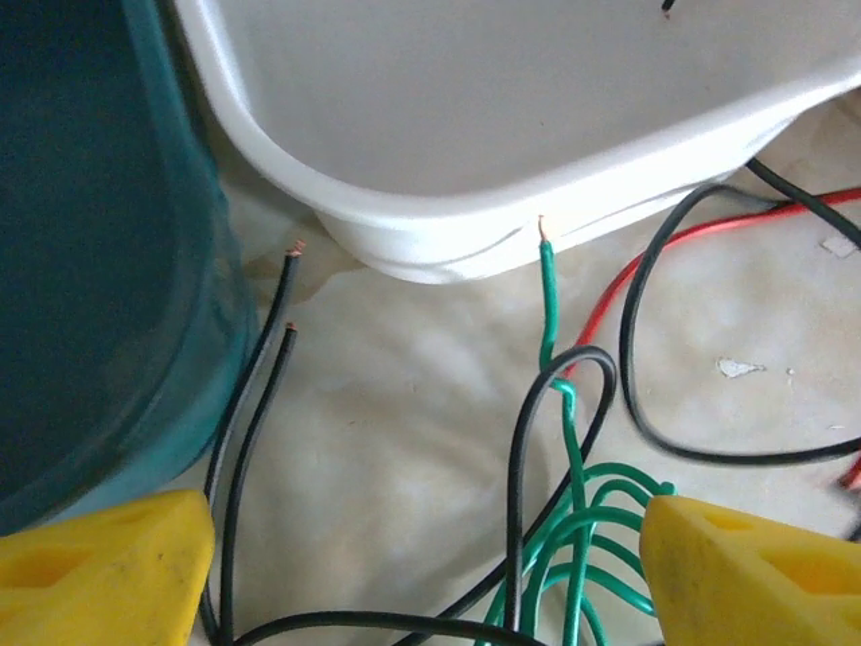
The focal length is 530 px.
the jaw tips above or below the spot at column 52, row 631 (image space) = above
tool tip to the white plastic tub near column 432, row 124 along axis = 11.6 centimetres
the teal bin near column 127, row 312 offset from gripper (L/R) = left: 9.1 centimetres
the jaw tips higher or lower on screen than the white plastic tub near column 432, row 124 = lower
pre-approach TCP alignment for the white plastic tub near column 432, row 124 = right: 0.2 centimetres and up: 5.6 centimetres
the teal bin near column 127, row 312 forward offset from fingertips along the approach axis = 7.5 centimetres
